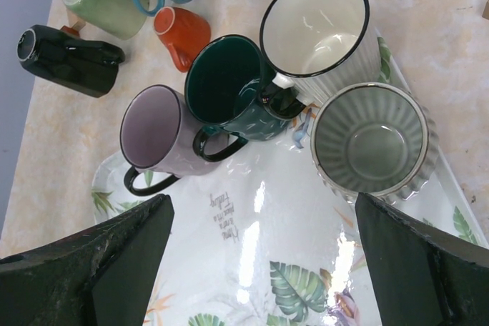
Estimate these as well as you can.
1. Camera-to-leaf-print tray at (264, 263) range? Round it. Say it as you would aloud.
thirty-three centimetres
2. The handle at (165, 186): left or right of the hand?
left
